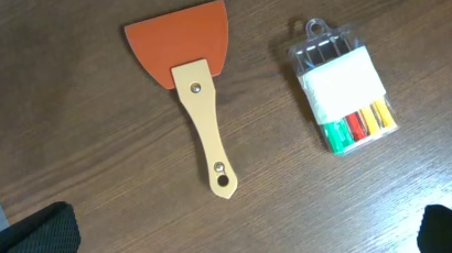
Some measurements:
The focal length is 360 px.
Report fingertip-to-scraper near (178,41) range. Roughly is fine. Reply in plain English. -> The distance separating the scraper near (178,41) from the fingertips is 11 in.
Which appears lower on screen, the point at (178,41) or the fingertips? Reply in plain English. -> The fingertips are lower in the camera image.
